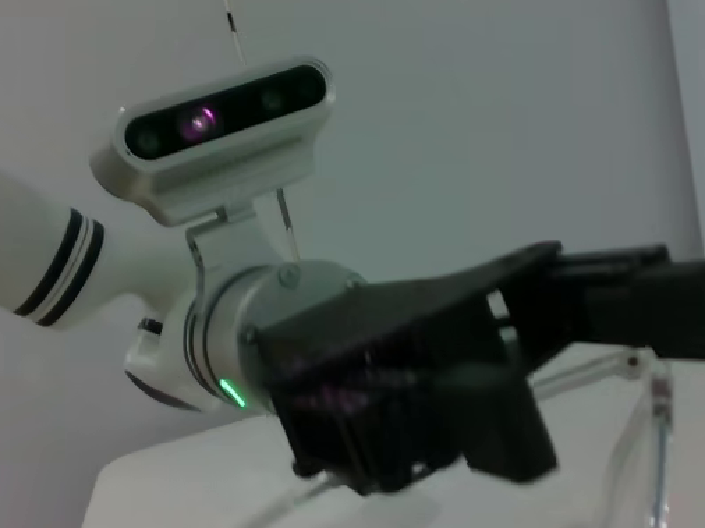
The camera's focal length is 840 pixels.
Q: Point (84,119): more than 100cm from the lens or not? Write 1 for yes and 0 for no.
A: 0
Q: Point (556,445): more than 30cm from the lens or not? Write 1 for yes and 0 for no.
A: 1
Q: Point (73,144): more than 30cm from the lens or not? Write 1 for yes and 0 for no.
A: 1
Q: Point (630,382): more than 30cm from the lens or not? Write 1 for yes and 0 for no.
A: 1
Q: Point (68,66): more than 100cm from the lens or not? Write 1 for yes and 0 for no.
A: 0
